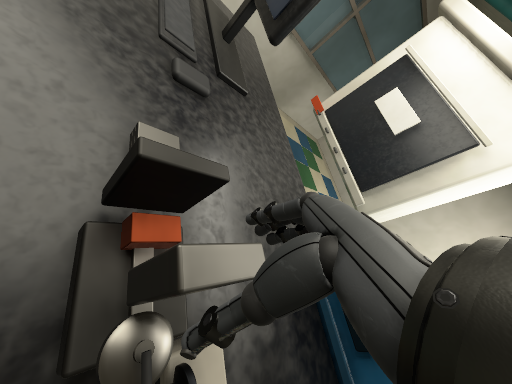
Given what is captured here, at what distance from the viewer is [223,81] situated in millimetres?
1158

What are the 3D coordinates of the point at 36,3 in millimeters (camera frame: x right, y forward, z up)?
(-597, 542, 513)

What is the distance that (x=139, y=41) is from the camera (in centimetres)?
77.8

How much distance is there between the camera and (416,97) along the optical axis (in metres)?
1.939

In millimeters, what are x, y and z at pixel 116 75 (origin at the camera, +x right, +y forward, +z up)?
(-444, 634, 371)

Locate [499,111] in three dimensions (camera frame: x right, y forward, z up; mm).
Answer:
(1977, 1617, 654)

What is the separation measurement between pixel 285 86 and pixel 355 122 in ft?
7.364

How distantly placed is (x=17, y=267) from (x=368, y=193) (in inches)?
95.98

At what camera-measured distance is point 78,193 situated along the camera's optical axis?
43.4cm

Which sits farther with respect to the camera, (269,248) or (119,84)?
(269,248)

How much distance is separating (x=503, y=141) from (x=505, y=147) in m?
0.052

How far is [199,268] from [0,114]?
1.759 ft

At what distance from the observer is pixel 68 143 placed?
18.11 inches

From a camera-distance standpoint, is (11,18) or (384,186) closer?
(11,18)

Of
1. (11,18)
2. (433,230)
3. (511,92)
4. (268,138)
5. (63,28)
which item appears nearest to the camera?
(11,18)

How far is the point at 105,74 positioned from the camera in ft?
1.990

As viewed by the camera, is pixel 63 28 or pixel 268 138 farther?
pixel 268 138

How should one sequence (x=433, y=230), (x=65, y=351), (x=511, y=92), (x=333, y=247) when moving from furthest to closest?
(x=433, y=230)
(x=511, y=92)
(x=65, y=351)
(x=333, y=247)

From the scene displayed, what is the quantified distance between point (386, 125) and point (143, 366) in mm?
2530

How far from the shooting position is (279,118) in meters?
1.604

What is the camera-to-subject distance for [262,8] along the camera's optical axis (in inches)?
42.75

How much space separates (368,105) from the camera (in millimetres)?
2229

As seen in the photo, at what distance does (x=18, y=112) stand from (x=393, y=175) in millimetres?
2401
